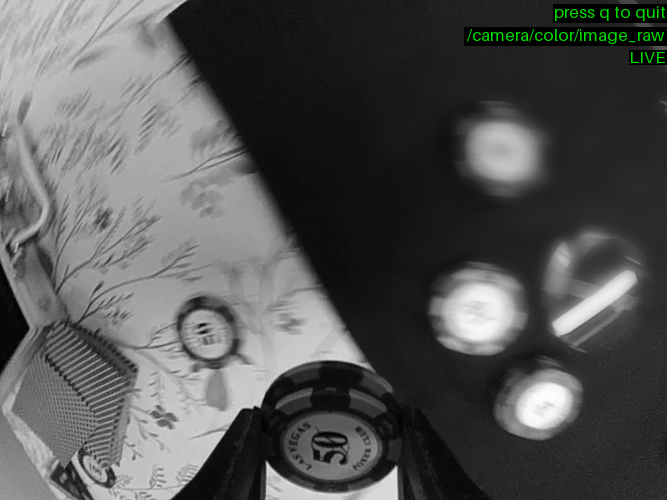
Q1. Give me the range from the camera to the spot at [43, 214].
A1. 17.7 cm

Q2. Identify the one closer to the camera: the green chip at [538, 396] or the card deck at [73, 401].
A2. the green chip

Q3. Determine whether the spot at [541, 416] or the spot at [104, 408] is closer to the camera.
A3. the spot at [541, 416]

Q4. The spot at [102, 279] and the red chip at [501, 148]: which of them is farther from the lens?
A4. the spot at [102, 279]

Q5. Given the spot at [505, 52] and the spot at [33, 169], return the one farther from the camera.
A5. the spot at [33, 169]

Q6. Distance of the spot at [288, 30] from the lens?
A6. 14.0 cm

